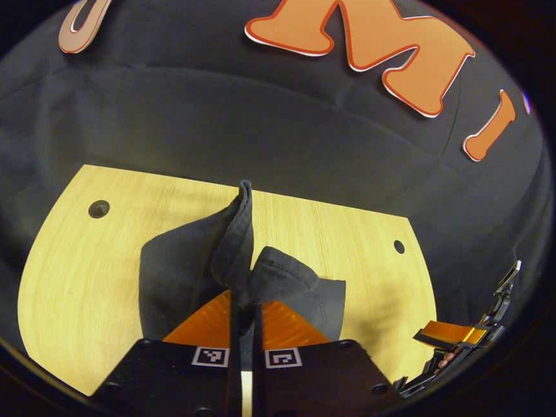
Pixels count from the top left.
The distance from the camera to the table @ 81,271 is 24.2 cm.
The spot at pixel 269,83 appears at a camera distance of 25.6 cm.
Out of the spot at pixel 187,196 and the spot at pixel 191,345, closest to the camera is the spot at pixel 191,345.
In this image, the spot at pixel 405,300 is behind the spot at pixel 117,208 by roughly 14.0 cm.
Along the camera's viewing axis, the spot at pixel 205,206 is 44.7 cm out.
